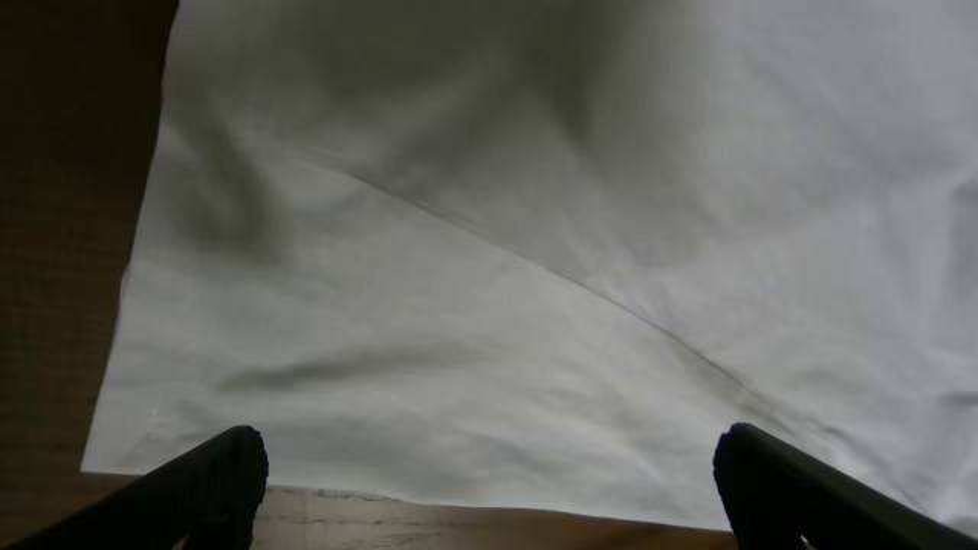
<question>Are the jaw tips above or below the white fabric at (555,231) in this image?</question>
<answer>below</answer>
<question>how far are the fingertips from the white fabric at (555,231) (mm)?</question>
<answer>82mm</answer>
